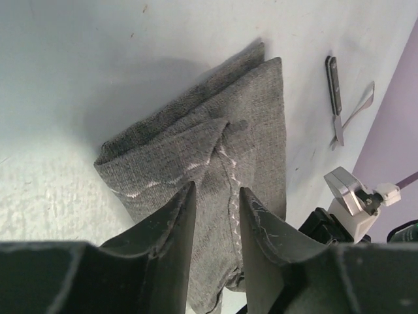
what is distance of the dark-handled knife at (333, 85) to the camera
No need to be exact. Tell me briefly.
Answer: I'd say 0.34 m.
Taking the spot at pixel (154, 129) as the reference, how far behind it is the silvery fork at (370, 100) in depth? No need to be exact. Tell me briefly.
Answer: The silvery fork at (370, 100) is farther by 0.32 m.
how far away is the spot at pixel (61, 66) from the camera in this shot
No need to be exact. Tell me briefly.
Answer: Roughly 0.12 m.
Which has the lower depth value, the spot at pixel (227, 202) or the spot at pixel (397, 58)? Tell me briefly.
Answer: The spot at pixel (227, 202) sits closer.
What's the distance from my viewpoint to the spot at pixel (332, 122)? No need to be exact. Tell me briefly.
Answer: The camera is 0.42 m from the spot at pixel (332, 122).
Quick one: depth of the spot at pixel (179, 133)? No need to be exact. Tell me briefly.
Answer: It's about 0.16 m away.
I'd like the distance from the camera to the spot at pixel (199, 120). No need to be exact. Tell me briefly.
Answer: Estimated at 0.18 m.
